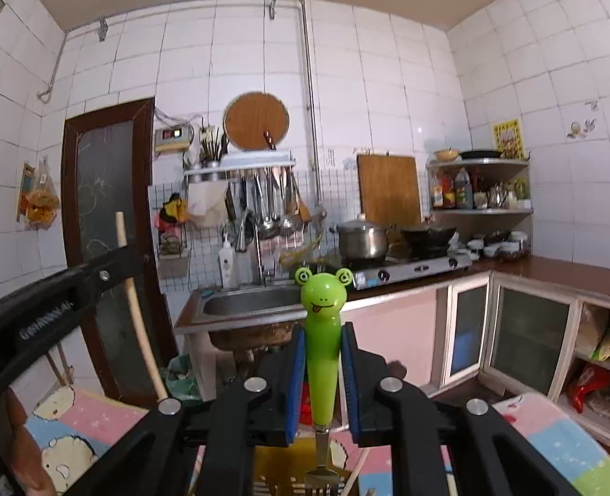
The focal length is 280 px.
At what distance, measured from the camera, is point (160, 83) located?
1.326 metres

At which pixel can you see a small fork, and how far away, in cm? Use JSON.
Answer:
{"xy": [324, 360], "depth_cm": 11.3}

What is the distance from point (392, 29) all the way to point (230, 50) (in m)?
1.269

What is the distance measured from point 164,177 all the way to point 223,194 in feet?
1.275

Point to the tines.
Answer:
(321, 483)

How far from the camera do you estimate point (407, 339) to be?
1.263 meters

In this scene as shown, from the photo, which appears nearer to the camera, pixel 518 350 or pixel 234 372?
pixel 518 350

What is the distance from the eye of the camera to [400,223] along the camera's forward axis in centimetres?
174.9

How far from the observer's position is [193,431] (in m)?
0.062

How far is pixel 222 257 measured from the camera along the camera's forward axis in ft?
4.779

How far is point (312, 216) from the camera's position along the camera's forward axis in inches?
61.14

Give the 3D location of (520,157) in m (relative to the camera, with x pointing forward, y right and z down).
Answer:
(1.474, 1.480, -0.645)

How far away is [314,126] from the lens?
1.560 meters

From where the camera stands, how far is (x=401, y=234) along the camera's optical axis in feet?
5.079

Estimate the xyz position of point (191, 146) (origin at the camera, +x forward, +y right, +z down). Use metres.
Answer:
(1.396, -0.624, -0.556)

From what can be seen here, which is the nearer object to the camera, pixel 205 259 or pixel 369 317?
pixel 369 317

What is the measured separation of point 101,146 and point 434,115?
2.276m

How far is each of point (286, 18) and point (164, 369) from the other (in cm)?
229.0

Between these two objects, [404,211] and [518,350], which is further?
[404,211]
